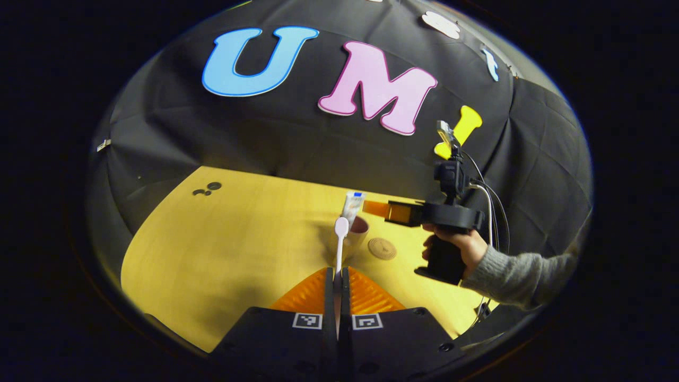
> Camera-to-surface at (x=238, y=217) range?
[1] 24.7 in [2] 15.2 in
[2]
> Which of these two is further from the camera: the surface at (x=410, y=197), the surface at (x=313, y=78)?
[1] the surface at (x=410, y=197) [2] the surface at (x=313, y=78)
[1]
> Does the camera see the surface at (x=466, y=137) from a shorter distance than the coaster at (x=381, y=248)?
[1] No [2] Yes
[1]
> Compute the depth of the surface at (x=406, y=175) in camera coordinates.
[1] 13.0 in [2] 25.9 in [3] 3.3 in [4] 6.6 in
[2]
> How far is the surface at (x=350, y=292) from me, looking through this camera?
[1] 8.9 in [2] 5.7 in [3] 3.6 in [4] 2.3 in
[3]
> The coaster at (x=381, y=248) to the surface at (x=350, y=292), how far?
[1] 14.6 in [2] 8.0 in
[1]
